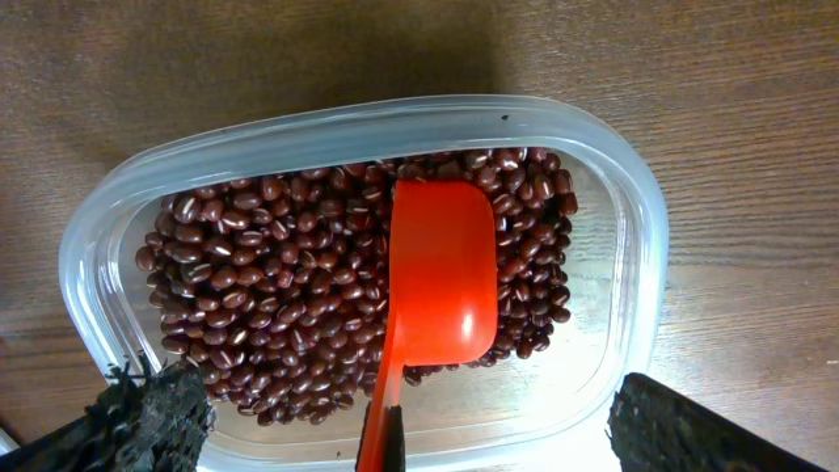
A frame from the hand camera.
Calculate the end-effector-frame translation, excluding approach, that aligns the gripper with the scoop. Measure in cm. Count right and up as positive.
(0.7, 1.1)
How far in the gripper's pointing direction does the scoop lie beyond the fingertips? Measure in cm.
2.6
